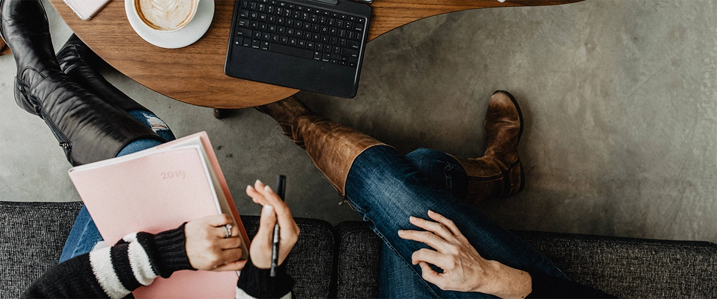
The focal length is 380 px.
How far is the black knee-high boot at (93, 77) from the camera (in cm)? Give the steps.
Endpoints: (69, 36), (149, 112)
True size ≈ 38.0 cm
Apparent size = √((149 - 69)² + (112 - 36)²) = 110 px
Distance = focal length · true size / apparent size = 380 · 38.0 / 110 = 131.3 cm
